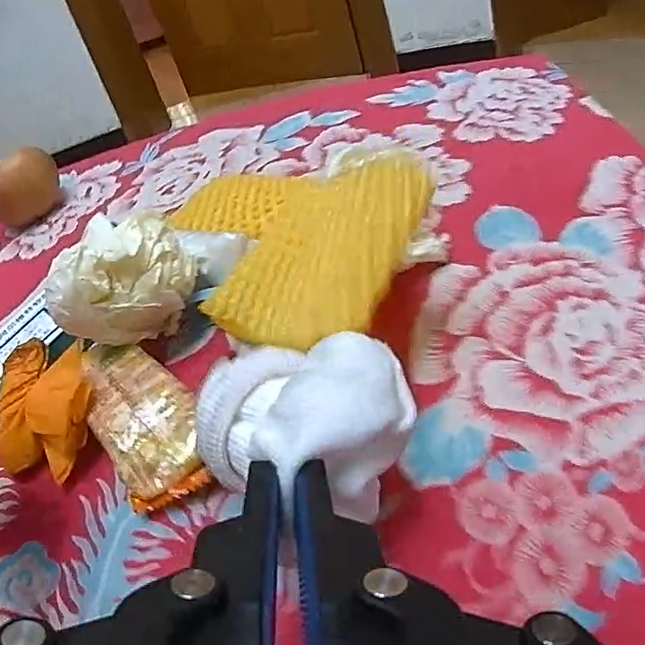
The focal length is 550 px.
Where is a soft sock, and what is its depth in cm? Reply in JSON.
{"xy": [315, 409], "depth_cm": 12.6}
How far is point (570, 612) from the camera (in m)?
0.131
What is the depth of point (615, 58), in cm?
156.5
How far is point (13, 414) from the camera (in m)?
0.221
